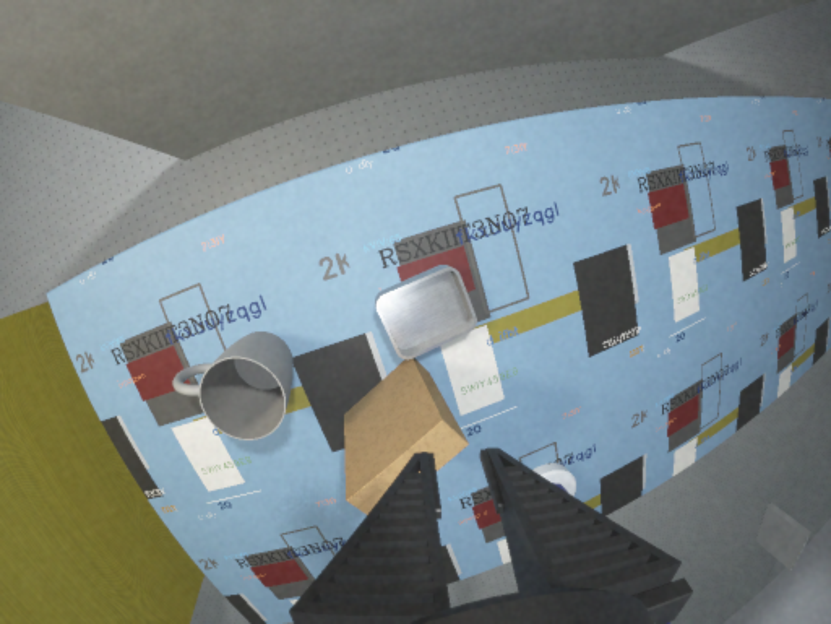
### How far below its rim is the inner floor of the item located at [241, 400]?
~9 centimeters.

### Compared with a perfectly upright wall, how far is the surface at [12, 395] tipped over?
~0°.

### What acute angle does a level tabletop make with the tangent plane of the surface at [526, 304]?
~0°.

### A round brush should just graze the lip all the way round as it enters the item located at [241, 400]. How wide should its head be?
~7 centimeters.

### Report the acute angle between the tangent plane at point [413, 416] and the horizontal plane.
~90°.

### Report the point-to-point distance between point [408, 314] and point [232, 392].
~19 centimeters.

